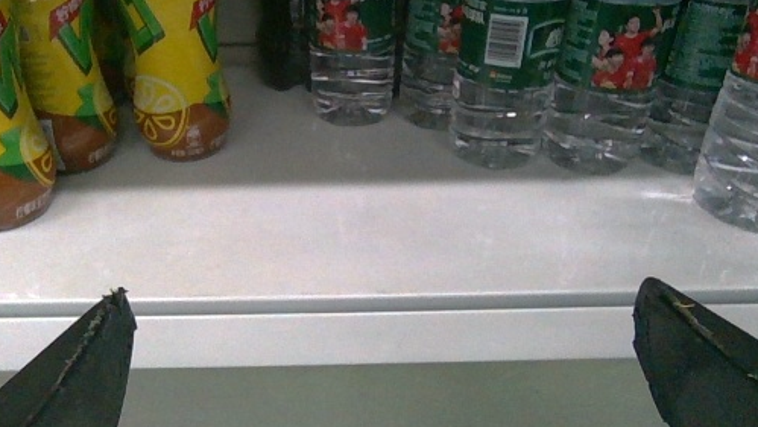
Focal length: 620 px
How far left or right of the fingertips is the white shelf board at (319, 243)?
Left 0.4 inches.

